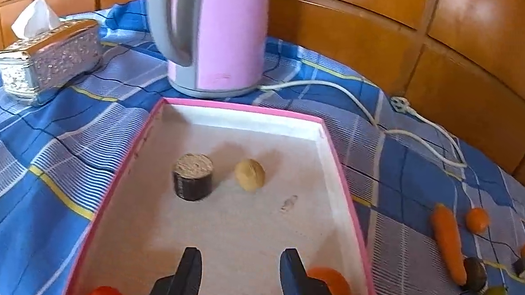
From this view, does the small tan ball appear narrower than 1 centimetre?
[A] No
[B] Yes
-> [A]
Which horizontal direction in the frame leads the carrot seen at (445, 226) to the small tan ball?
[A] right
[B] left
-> [B]
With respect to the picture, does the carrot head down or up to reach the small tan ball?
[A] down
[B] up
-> [B]
